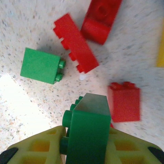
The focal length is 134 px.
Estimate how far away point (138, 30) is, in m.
0.17
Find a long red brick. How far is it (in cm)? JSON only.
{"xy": [75, 47], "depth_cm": 14.1}
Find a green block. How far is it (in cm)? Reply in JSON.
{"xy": [89, 130], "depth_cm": 6.6}
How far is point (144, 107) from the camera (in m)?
0.18
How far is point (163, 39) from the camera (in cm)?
16.1
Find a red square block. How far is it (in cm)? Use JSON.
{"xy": [124, 101], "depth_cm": 14.9}
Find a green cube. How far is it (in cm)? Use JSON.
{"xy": [40, 66], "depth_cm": 14.4}
